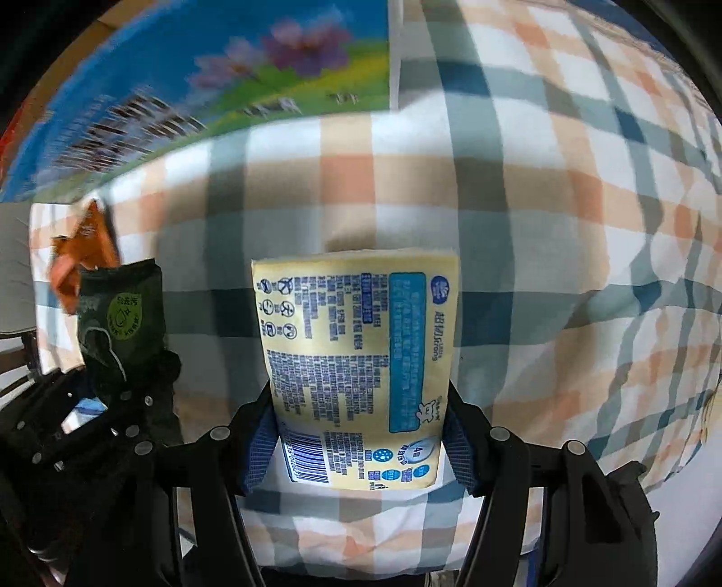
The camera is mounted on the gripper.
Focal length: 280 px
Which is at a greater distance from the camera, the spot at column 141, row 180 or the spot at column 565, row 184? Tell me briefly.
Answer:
The spot at column 141, row 180, I'd say.
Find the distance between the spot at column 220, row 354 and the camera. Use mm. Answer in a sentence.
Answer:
That's 128mm.
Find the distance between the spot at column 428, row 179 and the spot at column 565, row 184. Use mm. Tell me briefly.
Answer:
72mm
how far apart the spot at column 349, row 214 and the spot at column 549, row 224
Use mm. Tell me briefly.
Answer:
Around 93mm, point to point.
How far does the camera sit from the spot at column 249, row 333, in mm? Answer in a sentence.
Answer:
I'd say 125mm.
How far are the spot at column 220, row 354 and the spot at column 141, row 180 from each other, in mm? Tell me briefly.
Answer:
Best guess: 122mm.
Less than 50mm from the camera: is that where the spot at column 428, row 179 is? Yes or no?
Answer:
no
